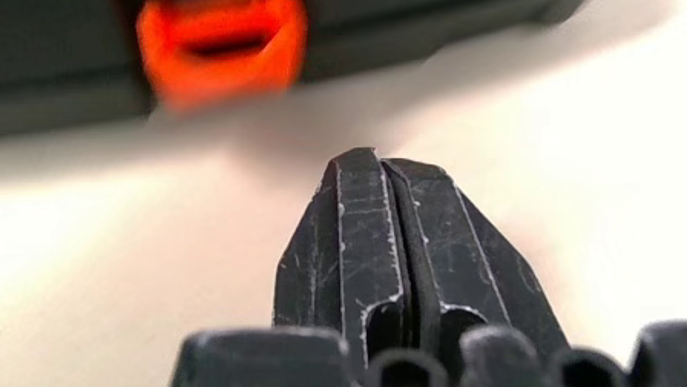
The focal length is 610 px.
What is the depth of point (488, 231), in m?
0.074
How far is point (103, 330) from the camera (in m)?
0.126
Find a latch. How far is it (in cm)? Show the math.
Location: (223, 36)
Opposite edges: (141, 59), (305, 27)
Apparent size = sqrt((305 - 141)^2 + (59 - 27)^2) = 167 px
True size: about 3.2 cm
Distance = focal length * true size / apparent size = 610 * 3.2 / 167 = 11.7 cm
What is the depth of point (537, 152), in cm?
15.3
